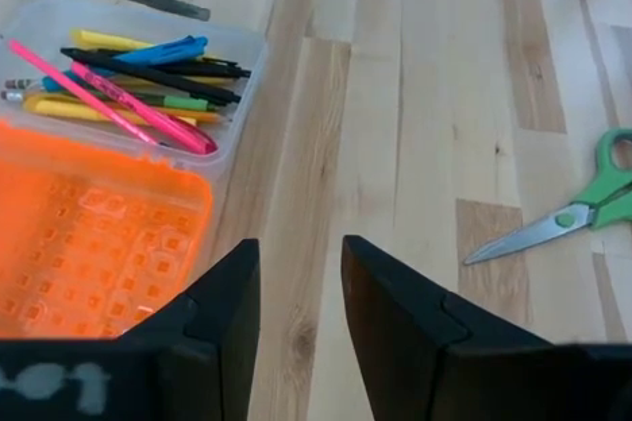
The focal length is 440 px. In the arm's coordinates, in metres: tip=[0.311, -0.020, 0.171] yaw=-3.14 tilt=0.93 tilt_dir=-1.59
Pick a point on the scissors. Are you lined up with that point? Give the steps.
Scissors: at (607, 204)
Going straight down, the gripper lands at: (277, 380)
Offset right in the picture ≈ 0.234 m
Offset up in the picture ≈ 0.113 m
Picture right, in the arm's axes = (cos(yaw), sin(yaw)) = (cos(-3.14), sin(-3.14)) = (-1.000, -0.002)
Picture up, in the arm's axes = (-sin(yaw), cos(yaw)) = (0.002, -1.000)
Move = offset right · picture right + offset up · picture up = 0.234 · (-1.000, -0.002) + 0.113 · (0.002, -1.000) = (-0.234, -0.113) m
New position = tip + move = (0.311, -0.020) + (-0.234, -0.113) = (0.077, -0.133) m
Distance to move = √((-0.234)² + (-0.113)²) = 0.260 m
Lined up (within 0.02 m)? 0.260 ≥ 0.02, so no
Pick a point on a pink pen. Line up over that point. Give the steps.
Pink pen: at (172, 126)
Going straight down, the gripper lands at: (277, 380)
Offset right in the picture ≈ -0.077 m
Offset up in the picture ≈ 0.168 m
Picture right, in the arm's axes = (cos(yaw), sin(yaw)) = (cos(-3.14), sin(-3.14)) = (-1.000, -0.002)
Picture up, in the arm's axes = (-sin(yaw), cos(yaw)) = (0.002, -1.000)
Move = offset right · picture right + offset up · picture up = -0.077 · (-1.000, -0.002) + 0.168 · (0.002, -1.000) = (0.077, -0.168) m
New position = tip + move = (0.311, -0.020) + (0.077, -0.168) = (0.388, -0.188) m
Distance to move = √(0.077² + (-0.168)²) = 0.185 m
Lined up before the move (within 0.02 m)? 0.185 ≥ 0.02, so no
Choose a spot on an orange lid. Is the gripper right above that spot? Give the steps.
Orange lid: at (24, 236)
Going straight down, the gripper lands at: (277, 380)
Offset right in the picture ≈ -0.172 m
Offset up in the picture ≈ 0.089 m
Picture right, in the arm's axes = (cos(yaw), sin(yaw)) = (cos(-3.14), sin(-3.14)) = (-1.000, -0.002)
Picture up, in the arm's axes = (-sin(yaw), cos(yaw)) = (0.002, -1.000)
Move = offset right · picture right + offset up · picture up = -0.172 · (-1.000, -0.002) + 0.089 · (0.002, -1.000) = (0.172, -0.089) m
New position = tip + move = (0.311, -0.020) + (0.172, -0.089) = (0.483, -0.109) m
Distance to move = √(0.172² + (-0.089)²) = 0.194 m
Lined up (within 0.02 m)? 0.194 ≥ 0.02, so no
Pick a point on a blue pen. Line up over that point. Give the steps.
Blue pen: at (187, 49)
Going straight down, the gripper lands at: (277, 380)
Offset right in the picture ≈ -0.072 m
Offset up in the picture ≈ 0.241 m
Picture right, in the arm's axes = (cos(yaw), sin(yaw)) = (cos(-3.14), sin(-3.14)) = (-1.000, -0.002)
Picture up, in the arm's axes = (-sin(yaw), cos(yaw)) = (0.002, -1.000)
Move = offset right · picture right + offset up · picture up = -0.072 · (-1.000, -0.002) + 0.241 · (0.002, -1.000) = (0.072, -0.241) m
New position = tip + move = (0.311, -0.020) + (0.072, -0.241) = (0.383, -0.261) m
Distance to move = √(0.072² + (-0.241)²) = 0.252 m
Lined up before the move (within 0.02 m)? 0.252 ≥ 0.02, so no
